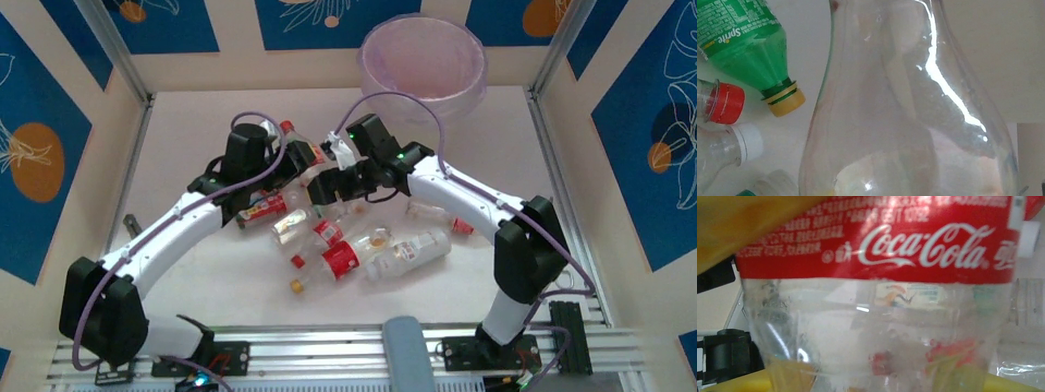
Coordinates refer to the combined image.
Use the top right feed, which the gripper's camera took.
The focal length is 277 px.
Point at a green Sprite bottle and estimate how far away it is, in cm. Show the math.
Pixel: (735, 31)
Opposite edges: (700, 50), (768, 7)
Span in the image = sqrt((768 - 700)^2 + (50 - 7)^2) = 80 px
Real span ≈ 5.7 cm
Depth = focal length * real span / span in the image = 277 * 5.7 / 80 = 19.7 cm
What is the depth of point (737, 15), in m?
0.192
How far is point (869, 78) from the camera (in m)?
0.063
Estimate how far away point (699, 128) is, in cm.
18.6
